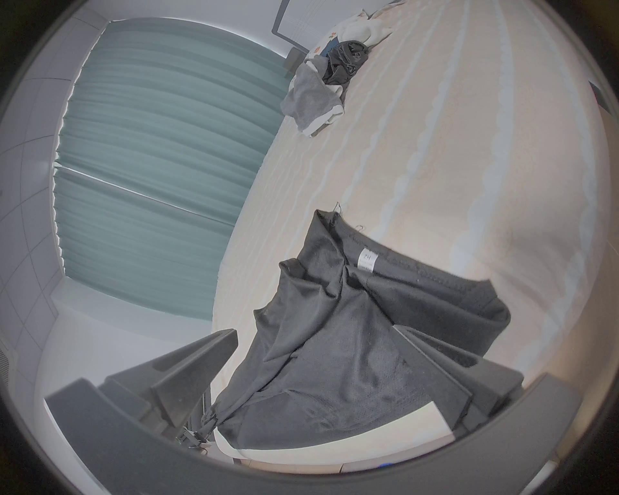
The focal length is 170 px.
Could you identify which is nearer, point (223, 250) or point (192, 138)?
point (192, 138)

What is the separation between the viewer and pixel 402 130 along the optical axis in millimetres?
153

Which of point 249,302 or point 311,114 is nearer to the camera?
point 311,114

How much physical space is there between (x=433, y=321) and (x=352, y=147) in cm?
24.8

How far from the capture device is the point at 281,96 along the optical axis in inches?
47.03

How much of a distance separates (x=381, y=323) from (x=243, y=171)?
1702 millimetres

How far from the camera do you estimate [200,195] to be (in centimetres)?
141.2

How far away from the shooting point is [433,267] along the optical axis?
0.101 m

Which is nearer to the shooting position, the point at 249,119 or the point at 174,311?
the point at 249,119

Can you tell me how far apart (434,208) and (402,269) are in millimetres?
55

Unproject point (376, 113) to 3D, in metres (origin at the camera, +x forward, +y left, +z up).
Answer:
(0.198, -0.101, 0.202)

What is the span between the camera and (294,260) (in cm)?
23.4

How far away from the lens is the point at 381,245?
0.476 ft

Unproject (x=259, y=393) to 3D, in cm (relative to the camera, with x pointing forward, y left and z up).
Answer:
(21.2, 8.0, -23.5)

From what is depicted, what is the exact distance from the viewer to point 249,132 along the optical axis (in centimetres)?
128.7

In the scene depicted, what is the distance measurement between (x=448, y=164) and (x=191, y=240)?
6.699 ft

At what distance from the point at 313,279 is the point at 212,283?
2.189 metres

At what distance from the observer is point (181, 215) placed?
1427 mm

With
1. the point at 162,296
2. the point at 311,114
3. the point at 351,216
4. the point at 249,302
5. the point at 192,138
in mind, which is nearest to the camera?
the point at 351,216

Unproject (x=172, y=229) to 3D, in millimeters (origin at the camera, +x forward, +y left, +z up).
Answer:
(1452, 1442, 196)

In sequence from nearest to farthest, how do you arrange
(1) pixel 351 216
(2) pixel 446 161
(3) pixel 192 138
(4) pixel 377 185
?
(2) pixel 446 161, (4) pixel 377 185, (1) pixel 351 216, (3) pixel 192 138

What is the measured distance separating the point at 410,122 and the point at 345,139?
0.415ft

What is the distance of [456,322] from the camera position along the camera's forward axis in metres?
0.073
